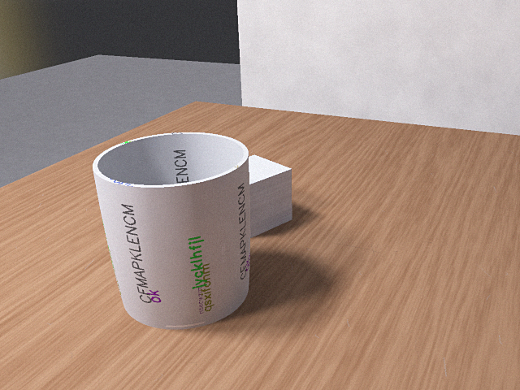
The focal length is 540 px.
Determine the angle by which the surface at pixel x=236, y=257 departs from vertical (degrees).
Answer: 3°
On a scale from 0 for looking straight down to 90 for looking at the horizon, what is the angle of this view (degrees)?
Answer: 65°
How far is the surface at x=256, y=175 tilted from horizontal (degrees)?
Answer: 0°
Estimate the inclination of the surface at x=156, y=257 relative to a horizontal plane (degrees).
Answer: 88°
